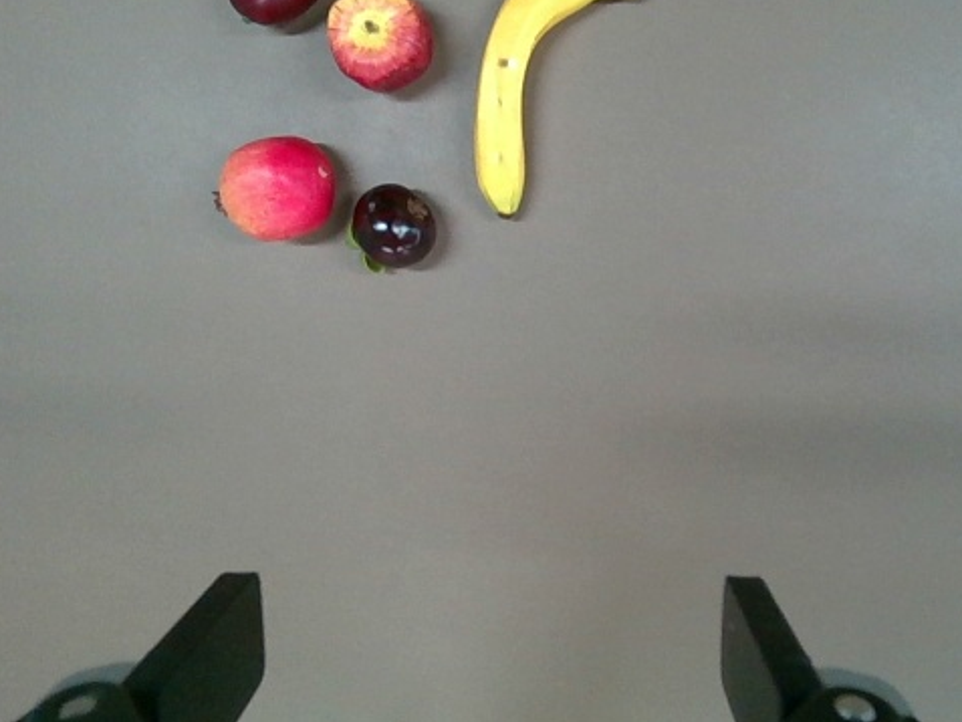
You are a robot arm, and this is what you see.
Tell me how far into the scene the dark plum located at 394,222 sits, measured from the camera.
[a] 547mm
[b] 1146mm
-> [a]
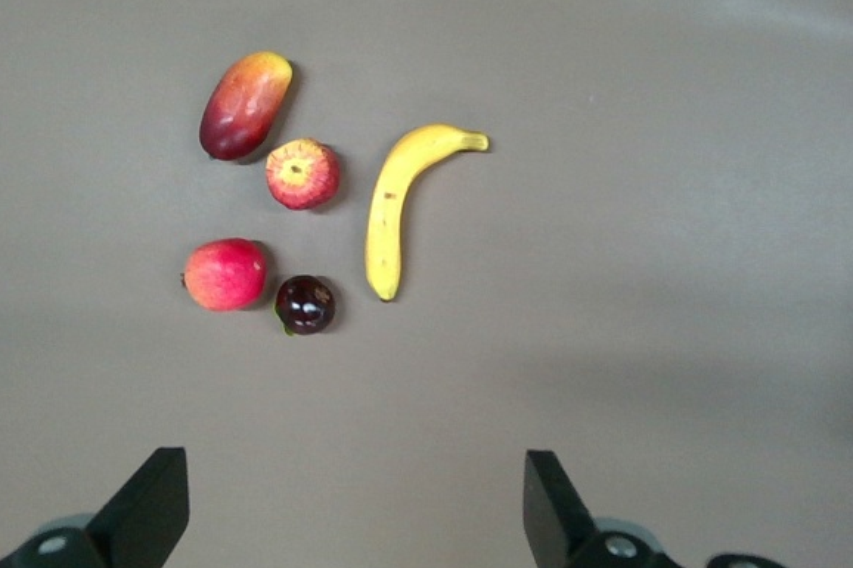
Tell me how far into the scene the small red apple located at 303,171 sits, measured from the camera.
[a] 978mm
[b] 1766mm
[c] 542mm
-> [c]
